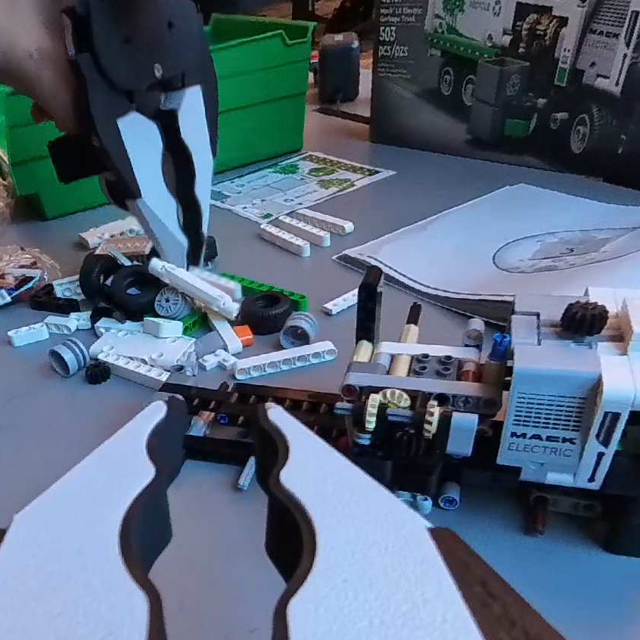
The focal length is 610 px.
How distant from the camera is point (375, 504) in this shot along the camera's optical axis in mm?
98

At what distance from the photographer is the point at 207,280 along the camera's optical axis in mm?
387

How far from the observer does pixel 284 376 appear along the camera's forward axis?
0.318 metres

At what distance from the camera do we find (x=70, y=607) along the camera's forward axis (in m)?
0.070

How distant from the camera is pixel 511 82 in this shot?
56.4 centimetres

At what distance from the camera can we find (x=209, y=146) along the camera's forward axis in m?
0.392

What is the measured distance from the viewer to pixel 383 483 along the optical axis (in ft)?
0.700

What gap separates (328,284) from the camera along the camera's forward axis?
16.07 inches

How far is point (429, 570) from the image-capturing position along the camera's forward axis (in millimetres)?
84

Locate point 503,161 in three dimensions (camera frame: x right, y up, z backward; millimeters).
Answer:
(147, 119, -588)
